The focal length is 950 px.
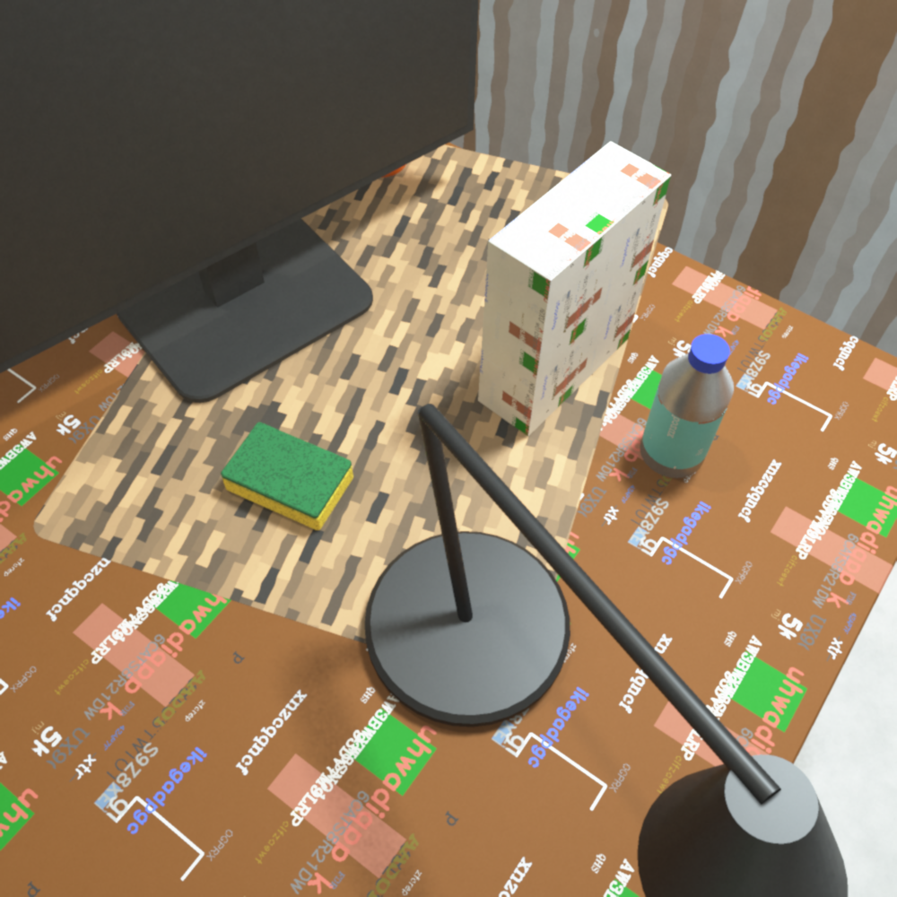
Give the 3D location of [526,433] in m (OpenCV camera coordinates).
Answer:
(0.072, -0.014, 0.875)

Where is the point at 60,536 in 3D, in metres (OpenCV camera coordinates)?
(-0.332, 0.076, 0.814)

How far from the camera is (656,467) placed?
2.798ft

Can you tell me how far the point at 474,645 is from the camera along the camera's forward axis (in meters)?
0.745

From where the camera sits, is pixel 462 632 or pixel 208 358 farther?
pixel 208 358

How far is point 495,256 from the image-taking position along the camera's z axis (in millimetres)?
733

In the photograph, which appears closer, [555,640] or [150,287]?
[555,640]

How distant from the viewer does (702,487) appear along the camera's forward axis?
849 millimetres

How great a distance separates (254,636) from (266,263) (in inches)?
15.95

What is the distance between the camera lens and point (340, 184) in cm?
92.6

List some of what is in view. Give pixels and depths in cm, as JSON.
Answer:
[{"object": "bottle", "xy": [688, 409], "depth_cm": 77.1}, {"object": "sponge", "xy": [288, 475], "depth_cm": 81.9}]

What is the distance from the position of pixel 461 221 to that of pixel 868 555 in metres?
0.531

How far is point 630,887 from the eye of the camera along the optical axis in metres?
0.667

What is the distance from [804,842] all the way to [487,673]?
13.50 inches

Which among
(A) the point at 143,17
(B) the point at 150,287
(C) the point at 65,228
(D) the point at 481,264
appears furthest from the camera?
(D) the point at 481,264

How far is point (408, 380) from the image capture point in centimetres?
91.1

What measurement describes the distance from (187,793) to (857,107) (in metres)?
1.017

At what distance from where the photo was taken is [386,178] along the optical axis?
1.069 meters
